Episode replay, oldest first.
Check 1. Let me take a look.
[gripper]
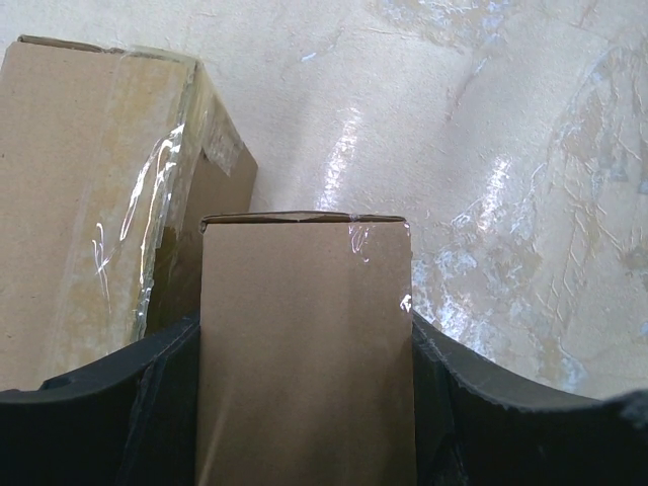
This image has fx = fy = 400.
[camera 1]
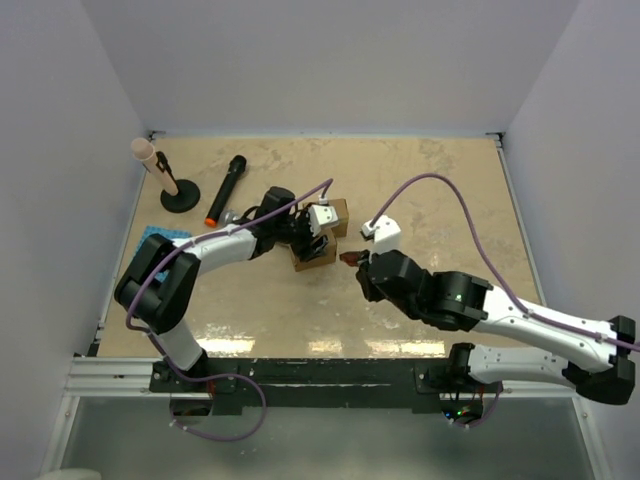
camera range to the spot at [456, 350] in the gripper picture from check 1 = 9.7 centimetres
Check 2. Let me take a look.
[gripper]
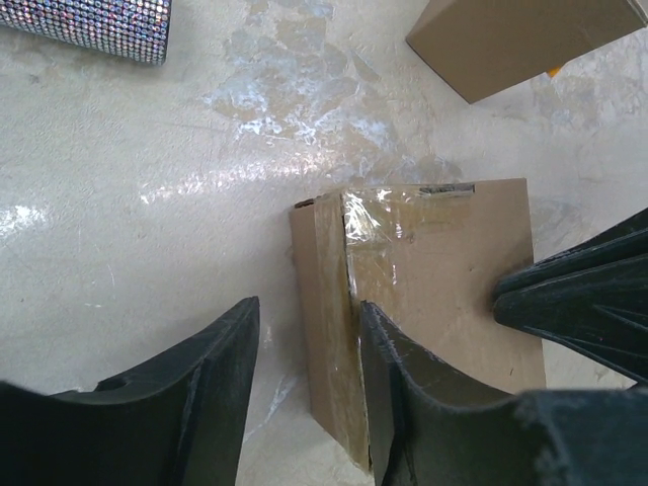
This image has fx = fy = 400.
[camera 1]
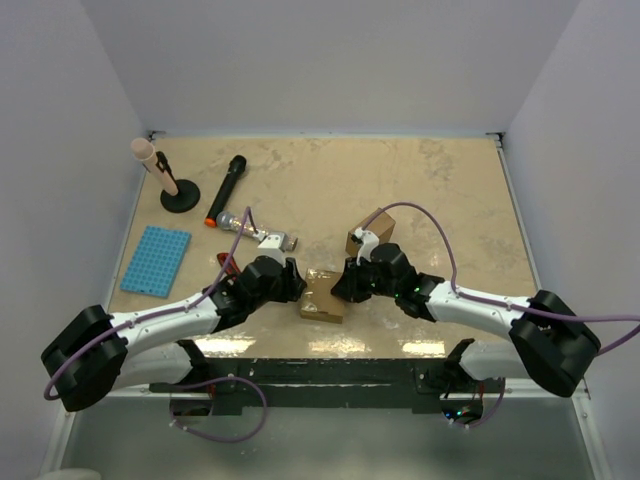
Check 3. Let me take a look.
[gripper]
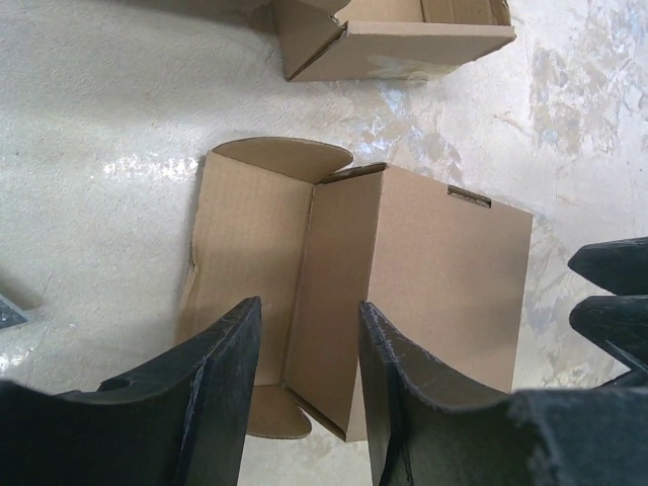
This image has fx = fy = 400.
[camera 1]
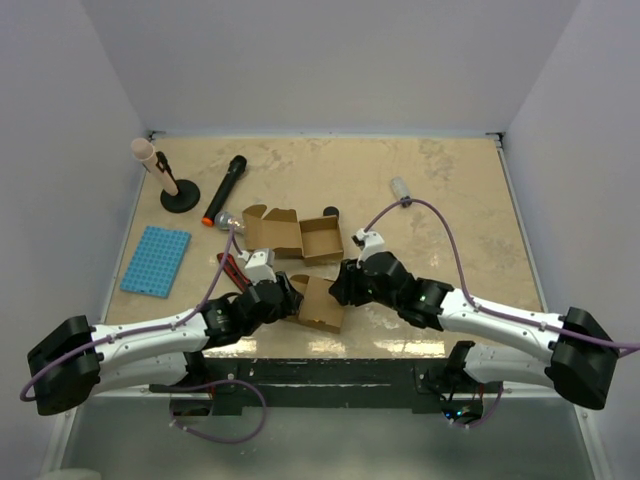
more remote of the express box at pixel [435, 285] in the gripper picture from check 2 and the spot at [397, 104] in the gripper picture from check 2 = the spot at [397, 104] in the gripper picture from check 2
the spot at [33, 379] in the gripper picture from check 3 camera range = 15.0 centimetres
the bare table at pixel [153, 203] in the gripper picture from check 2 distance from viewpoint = 17.8 centimetres
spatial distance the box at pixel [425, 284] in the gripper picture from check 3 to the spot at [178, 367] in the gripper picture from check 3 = 11.1 centimetres
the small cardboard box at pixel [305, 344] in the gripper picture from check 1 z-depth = 10.9 centimetres
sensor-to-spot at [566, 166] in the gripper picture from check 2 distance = 29.3 centimetres
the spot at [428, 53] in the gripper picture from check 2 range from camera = 23.4 centimetres
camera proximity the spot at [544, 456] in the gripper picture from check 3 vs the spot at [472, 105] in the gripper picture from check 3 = the spot at [544, 456] in the gripper picture from check 3
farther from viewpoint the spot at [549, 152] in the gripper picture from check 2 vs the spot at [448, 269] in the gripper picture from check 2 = the spot at [549, 152] in the gripper picture from check 2
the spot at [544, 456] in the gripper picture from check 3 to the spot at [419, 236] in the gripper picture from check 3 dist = 13.7 centimetres
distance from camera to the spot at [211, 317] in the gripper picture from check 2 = 18.7 centimetres
